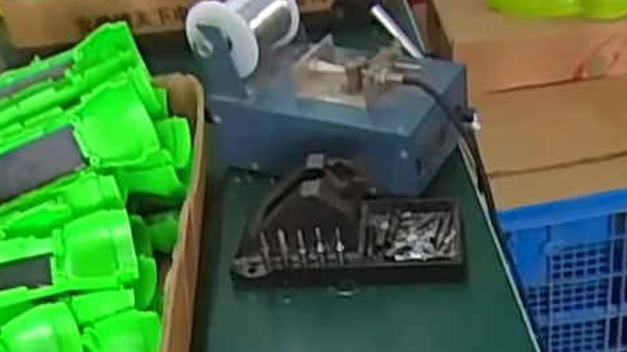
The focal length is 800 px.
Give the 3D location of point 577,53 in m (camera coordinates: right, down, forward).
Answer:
(0.355, -0.165, 1.073)

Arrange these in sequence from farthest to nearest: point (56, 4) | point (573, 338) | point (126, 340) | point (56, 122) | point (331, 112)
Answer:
1. point (573, 338)
2. point (56, 4)
3. point (331, 112)
4. point (56, 122)
5. point (126, 340)

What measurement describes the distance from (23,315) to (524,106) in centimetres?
82.0

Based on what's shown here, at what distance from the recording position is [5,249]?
46.4 centimetres

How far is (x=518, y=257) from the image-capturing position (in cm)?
90.8

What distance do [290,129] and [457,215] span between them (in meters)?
0.146

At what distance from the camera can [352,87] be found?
24.37 inches

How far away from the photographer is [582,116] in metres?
1.129

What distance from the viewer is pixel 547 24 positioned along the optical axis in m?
1.074

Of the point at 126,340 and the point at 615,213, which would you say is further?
the point at 615,213

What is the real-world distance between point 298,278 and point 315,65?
0.182 metres

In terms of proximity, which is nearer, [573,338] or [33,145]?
[33,145]

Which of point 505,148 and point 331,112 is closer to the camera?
point 331,112

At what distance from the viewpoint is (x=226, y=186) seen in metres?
0.674

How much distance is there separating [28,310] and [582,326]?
0.735 m

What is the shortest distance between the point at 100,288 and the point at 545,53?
2.582ft

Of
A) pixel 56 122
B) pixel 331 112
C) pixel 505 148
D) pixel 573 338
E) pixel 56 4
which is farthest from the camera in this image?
pixel 505 148

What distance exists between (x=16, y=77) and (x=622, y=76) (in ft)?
2.692

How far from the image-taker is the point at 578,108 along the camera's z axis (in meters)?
1.121

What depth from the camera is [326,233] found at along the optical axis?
1.746 feet

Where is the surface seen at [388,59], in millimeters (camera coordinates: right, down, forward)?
(59, -91, 627)

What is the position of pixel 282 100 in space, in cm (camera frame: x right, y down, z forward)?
(-2.4, -5.8, 62.1)

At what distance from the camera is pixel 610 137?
1.168 metres
